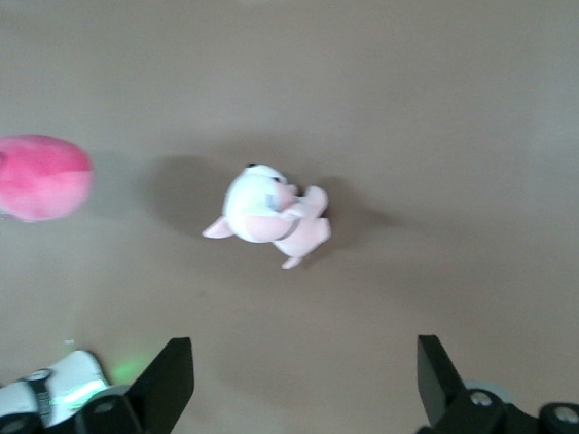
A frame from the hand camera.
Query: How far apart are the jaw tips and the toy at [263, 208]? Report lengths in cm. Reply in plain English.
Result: The distance separating the toy at [263, 208] from the fingertips is 39.1 centimetres.
